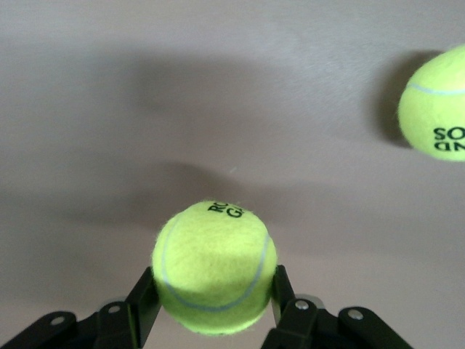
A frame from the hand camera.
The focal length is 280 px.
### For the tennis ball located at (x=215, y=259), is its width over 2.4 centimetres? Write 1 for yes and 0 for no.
1

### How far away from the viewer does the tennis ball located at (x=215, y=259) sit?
Around 4.6 inches.

